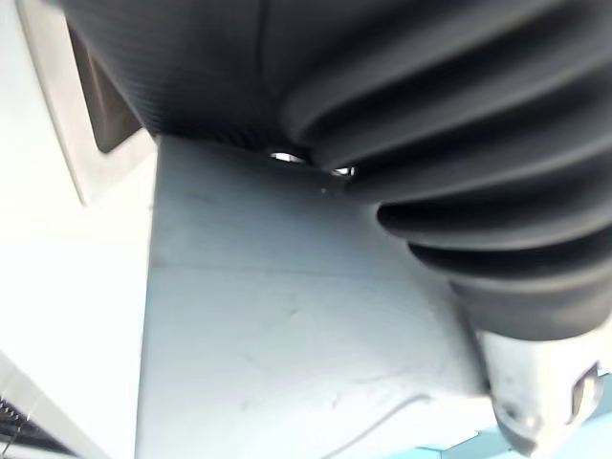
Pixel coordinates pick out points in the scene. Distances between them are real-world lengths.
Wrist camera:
The Euclidean distance from point (394,383) to point (421,121) measures 0.060 meters.
The 3D distance between point (170,255) and point (288,317) comes to 0.030 meters.
Between point (394,383) and point (421,121), the one more in the foreground is point (421,121).
The camera is separated from point (151,288) by 0.060 meters.
The distance of point (195,71) from point (151,288) is about 0.046 meters.
The range from the camera to point (288,317) is 0.068 meters.
